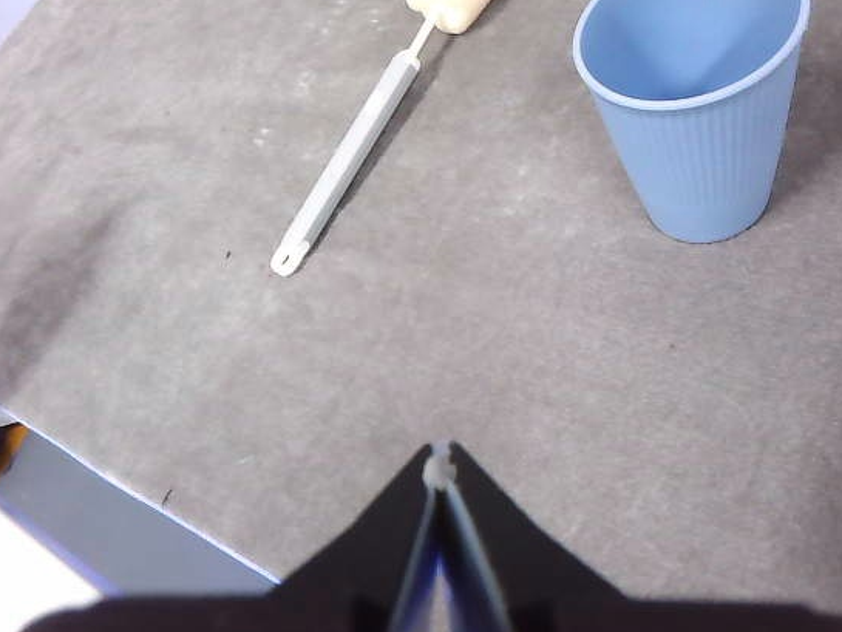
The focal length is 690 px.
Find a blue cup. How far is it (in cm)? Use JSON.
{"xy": [688, 42], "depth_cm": 29.8}
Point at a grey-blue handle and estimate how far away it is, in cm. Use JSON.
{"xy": [383, 101], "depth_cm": 45.0}
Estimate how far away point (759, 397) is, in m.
0.29
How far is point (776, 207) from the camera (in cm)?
32.8
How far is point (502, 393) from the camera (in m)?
0.34
